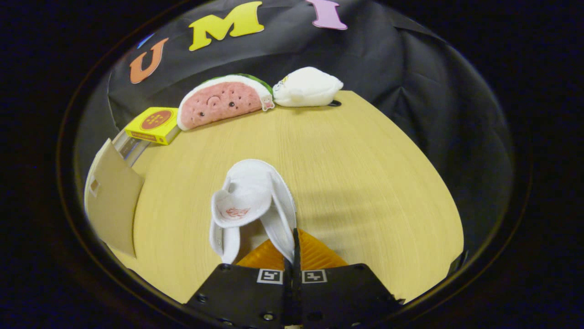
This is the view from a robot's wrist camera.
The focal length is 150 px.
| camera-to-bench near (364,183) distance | 219 millimeters |
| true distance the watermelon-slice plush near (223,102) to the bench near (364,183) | 396 millimeters |
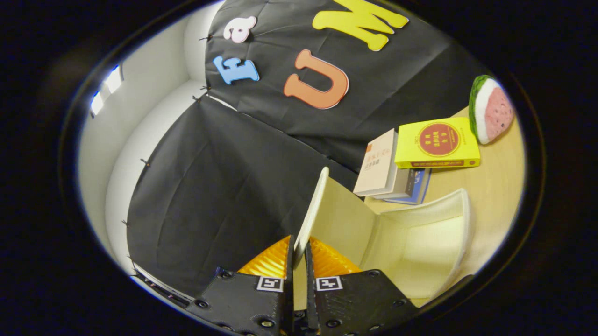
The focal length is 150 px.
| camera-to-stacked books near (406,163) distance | 380 millimeters |
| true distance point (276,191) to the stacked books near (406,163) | 731 millimeters |
